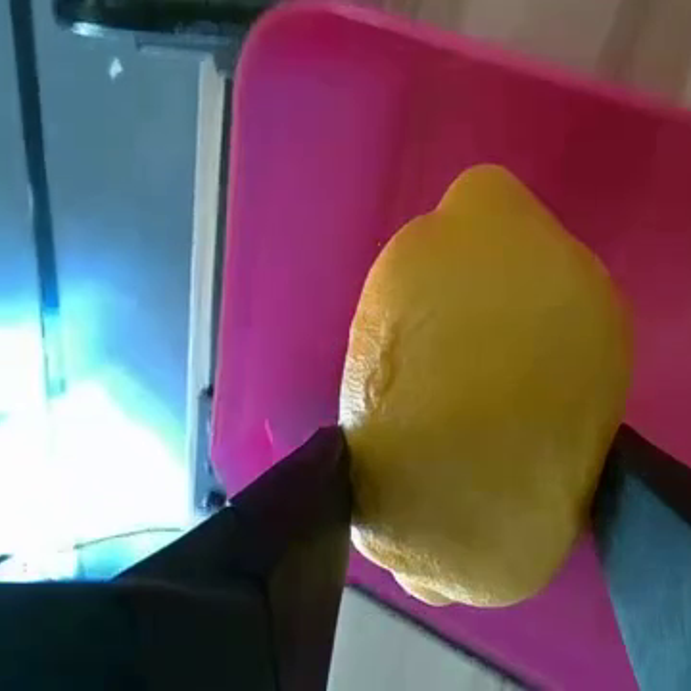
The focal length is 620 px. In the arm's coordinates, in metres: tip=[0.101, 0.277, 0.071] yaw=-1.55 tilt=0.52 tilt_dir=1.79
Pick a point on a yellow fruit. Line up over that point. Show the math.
Yellow fruit: at (484, 373)
Going straight down, the gripper lands at: (472, 459)
Error right in the image: about 0.006 m
Error up in the image: about 0.024 m
Image right, in the arm's axes = (cos(yaw), sin(yaw)) = (cos(-1.55), sin(-1.55)) = (0.021, -1.000)
Image up, in the arm's axes = (-sin(yaw), cos(yaw)) = (1.000, 0.021)
Move = error right * image right + error up * image up = 0.006 * (0.021, -1.000) + 0.024 * (1.000, 0.021) = (0.024, -0.005) m
Target = tip + move = (0.101, 0.277) + (0.024, -0.005) = (0.125, 0.272) m
Length of the move = sqrt(0.024^2 + (-0.005)^2) = 0.025 m
Lined up already (within 0.02 m)? 0.025 >= 0.02, so no
